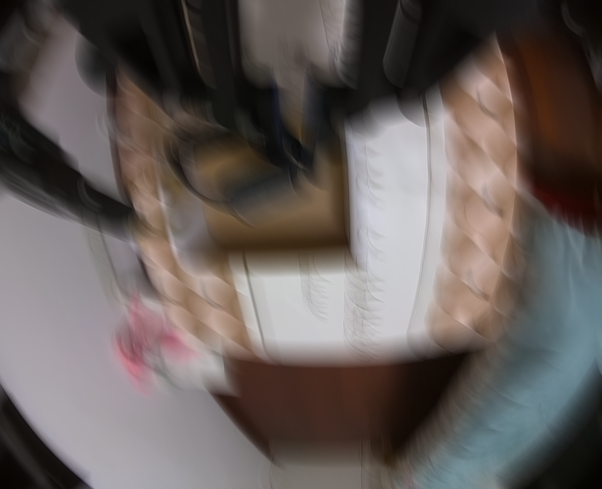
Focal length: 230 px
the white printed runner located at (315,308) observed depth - 0.289 meters
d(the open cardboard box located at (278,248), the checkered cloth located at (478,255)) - 0.255 meters
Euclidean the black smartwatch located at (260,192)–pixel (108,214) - 0.089 meters
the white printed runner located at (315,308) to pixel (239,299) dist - 0.104 meters
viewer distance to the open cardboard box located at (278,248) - 0.238 meters
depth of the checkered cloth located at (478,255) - 0.234 meters
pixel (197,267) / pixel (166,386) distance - 0.855 meters
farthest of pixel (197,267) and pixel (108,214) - pixel (197,267)
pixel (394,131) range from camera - 0.211 meters
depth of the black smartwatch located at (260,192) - 0.105 meters
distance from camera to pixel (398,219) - 0.239 meters
